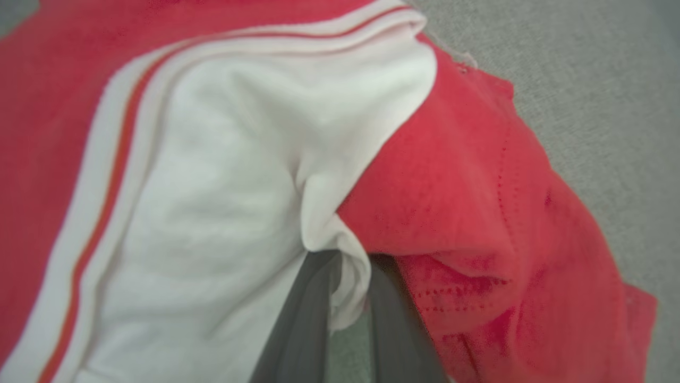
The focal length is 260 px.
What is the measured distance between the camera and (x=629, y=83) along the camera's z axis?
12.2 cm

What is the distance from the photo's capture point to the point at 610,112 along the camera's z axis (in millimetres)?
118

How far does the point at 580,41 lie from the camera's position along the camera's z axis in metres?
0.122

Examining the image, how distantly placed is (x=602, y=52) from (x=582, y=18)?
20 mm

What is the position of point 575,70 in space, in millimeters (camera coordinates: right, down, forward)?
(112, -57, 119)

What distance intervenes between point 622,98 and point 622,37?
0.123ft

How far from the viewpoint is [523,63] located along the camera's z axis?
4.56 inches

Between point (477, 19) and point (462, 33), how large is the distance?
12 millimetres

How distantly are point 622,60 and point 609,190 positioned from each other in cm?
7.1

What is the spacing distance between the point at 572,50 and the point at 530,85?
3.4 cm

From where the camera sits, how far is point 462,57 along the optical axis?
11.3 cm

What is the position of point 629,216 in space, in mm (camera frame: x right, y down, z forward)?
(130, 11, 111)

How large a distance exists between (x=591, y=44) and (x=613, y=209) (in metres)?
0.081

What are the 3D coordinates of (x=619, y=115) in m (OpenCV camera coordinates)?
(0.134, -0.036, 0.118)

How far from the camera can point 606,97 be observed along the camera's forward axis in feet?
0.390

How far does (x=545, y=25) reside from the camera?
0.121 metres

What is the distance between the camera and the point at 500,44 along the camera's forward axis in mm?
116

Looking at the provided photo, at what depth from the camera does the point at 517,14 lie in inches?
4.72
